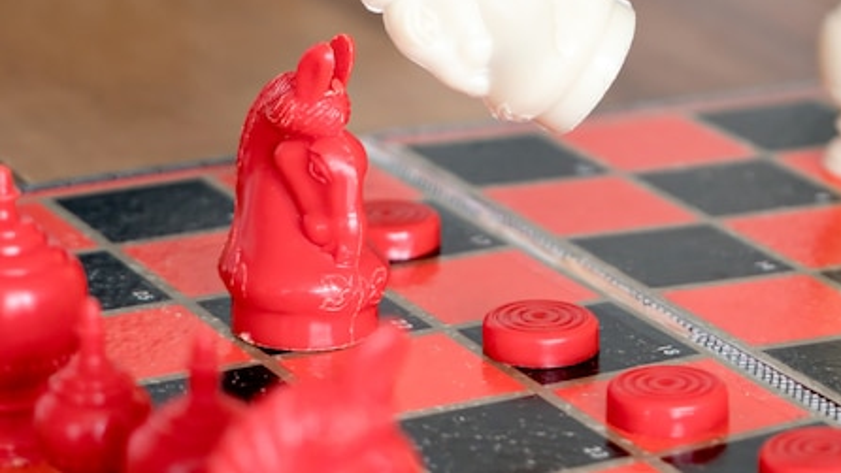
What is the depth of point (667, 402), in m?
0.613
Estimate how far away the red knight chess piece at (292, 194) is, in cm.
64.8
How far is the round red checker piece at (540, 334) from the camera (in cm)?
64.3
